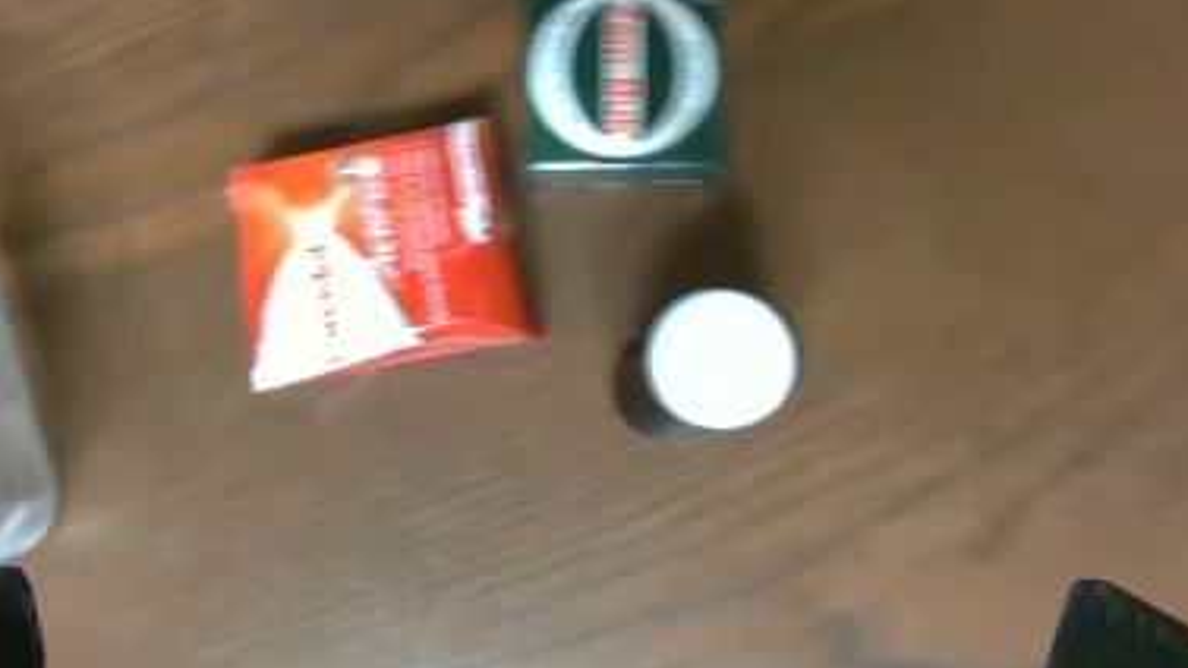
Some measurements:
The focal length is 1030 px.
Input: need width of the red ActiFast box at pixel (379, 253)
(A) 85 millimeters
(B) 123 millimeters
Output: (A) 85 millimeters
Input: Tell me the distance from the camera to the red ActiFast box at pixel (379, 253).
(A) 634 millimeters
(B) 314 millimeters
(C) 156 millimeters
Output: (B) 314 millimeters
Input: Depth estimate for the dark green box at pixel (625, 77), please.
(A) 471 millimeters
(B) 317 millimeters
(C) 213 millimeters
Output: (B) 317 millimeters
